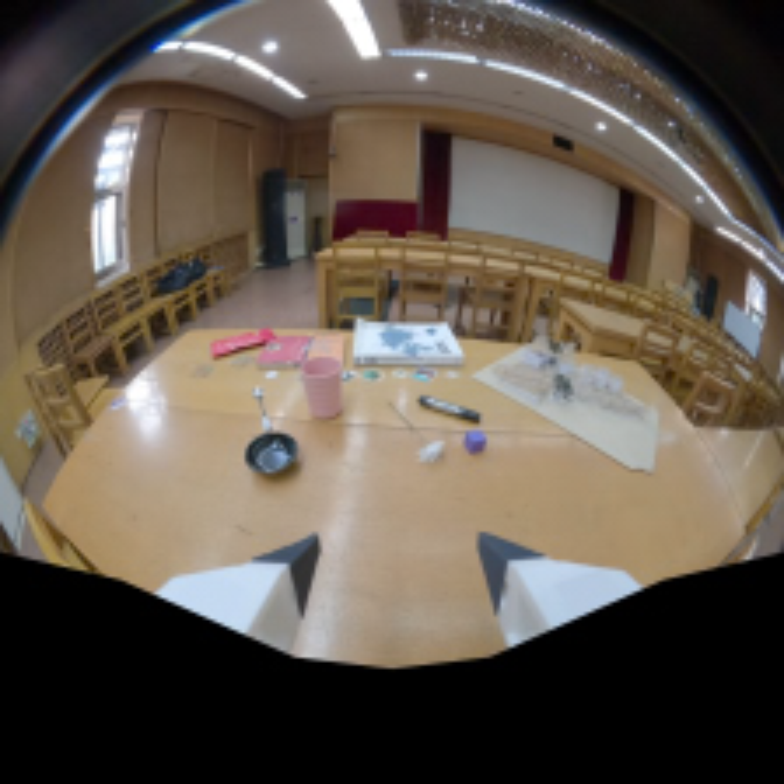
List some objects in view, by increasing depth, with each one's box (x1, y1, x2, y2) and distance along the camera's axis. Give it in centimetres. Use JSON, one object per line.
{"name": "purple cube", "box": [466, 430, 486, 455], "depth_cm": 51.9}
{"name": "pink cup", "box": [301, 357, 343, 420], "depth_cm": 53.4}
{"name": "red packet", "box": [210, 329, 276, 360], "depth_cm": 88.1}
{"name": "wooden chair", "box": [399, 245, 448, 322], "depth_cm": 245.2}
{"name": "wooden chair", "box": [332, 248, 388, 329], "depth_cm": 260.0}
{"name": "wooden chair", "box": [455, 256, 525, 340], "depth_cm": 264.3}
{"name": "black bag", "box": [154, 262, 189, 294], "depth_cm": 277.6}
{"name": "black bag", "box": [189, 259, 206, 284], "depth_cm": 311.1}

